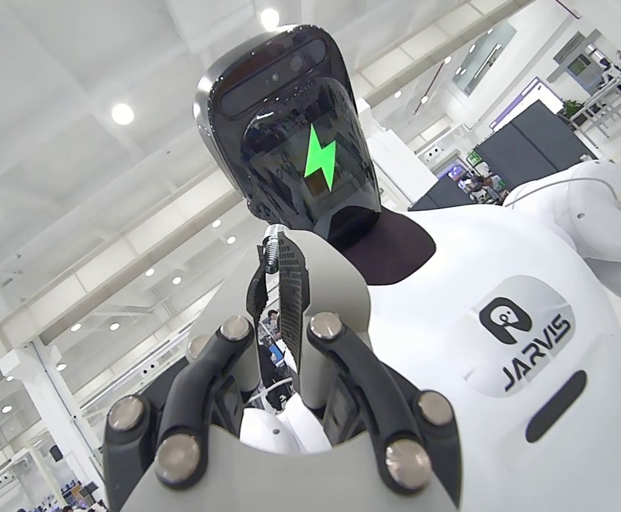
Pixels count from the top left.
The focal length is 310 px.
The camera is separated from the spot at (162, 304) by 5.739 m.
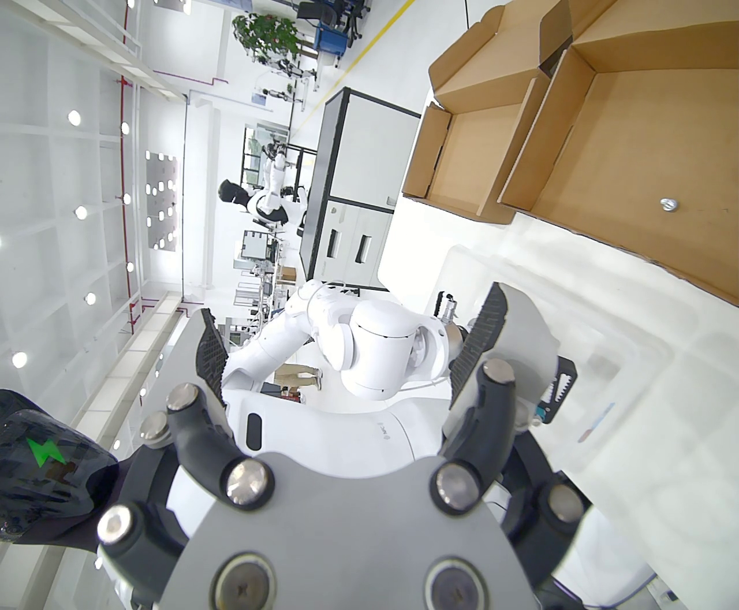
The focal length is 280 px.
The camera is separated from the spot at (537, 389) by 0.077 m.
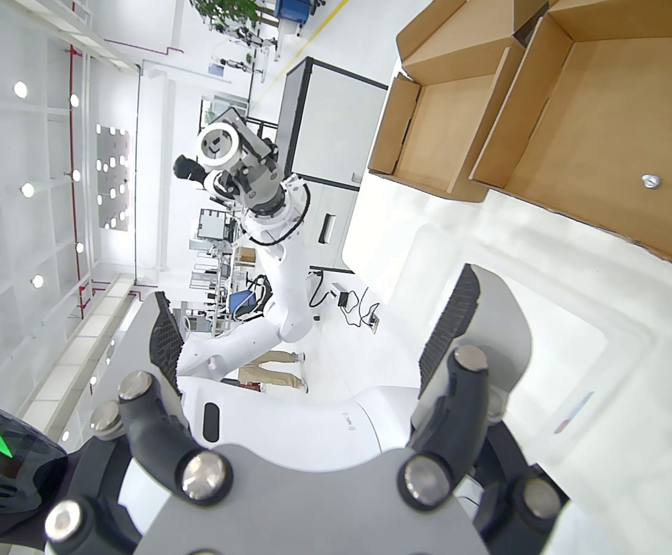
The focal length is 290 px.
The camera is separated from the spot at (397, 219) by 0.711 m.
